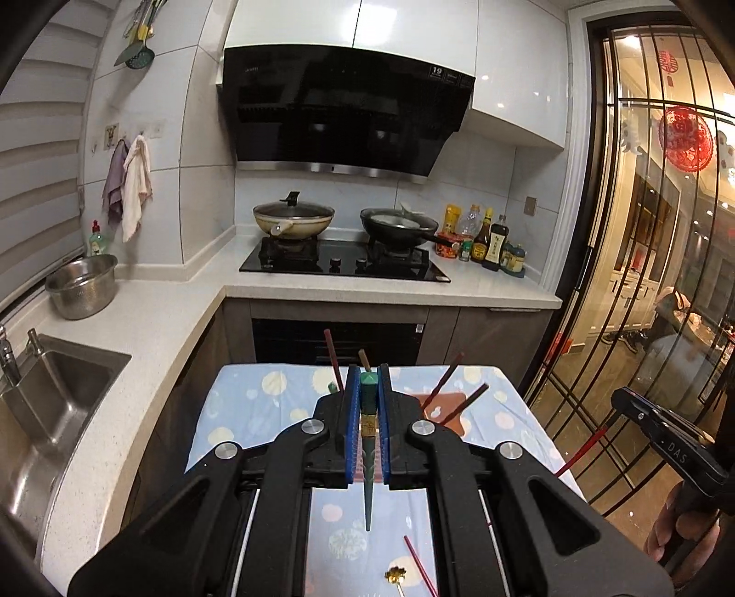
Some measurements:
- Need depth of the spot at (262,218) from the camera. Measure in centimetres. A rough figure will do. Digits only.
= 94
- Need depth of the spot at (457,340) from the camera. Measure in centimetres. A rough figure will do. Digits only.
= 104
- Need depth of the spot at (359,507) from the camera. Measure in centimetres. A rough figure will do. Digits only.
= 33
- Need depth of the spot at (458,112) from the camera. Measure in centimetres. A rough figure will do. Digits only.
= 85
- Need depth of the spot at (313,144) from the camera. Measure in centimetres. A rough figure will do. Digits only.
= 106
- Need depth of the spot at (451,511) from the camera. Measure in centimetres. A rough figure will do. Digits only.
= 4
